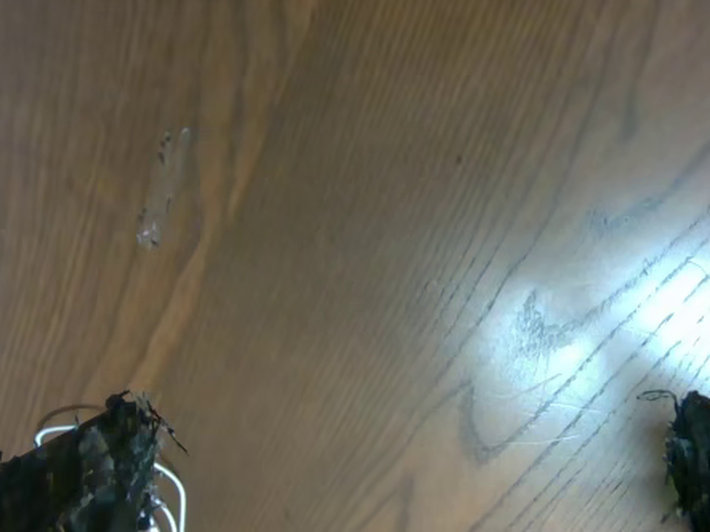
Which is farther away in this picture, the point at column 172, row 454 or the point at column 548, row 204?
the point at column 172, row 454
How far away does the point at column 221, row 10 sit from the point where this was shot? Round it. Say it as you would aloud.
eleven inches
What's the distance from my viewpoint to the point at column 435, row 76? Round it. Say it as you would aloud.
eleven inches
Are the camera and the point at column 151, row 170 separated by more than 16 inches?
no
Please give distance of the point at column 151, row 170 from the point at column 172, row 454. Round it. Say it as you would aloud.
eight inches
